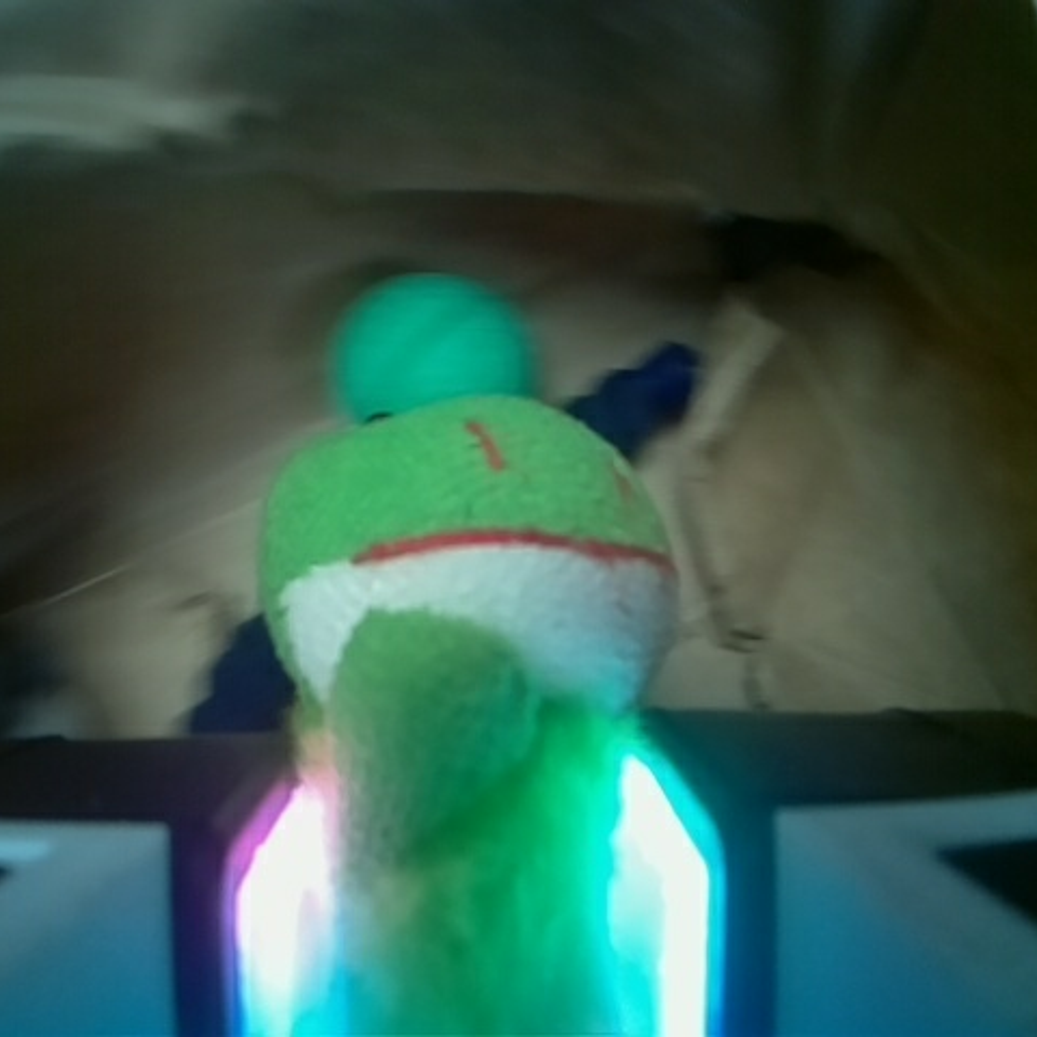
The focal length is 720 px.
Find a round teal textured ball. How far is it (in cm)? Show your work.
Position in the image: (424, 340)
Opposite edges: (332, 355), (525, 326)
Apparent span = √((525 - 332)² + (355 - 326)²) = 195 px
True span ≈ 4.0 cm
Distance from the camera = focal length · true span / apparent span = 720 · 4.0 / 195 = 14.8 cm
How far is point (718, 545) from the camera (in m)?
0.156
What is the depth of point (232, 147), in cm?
10.7
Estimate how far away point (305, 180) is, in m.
0.125
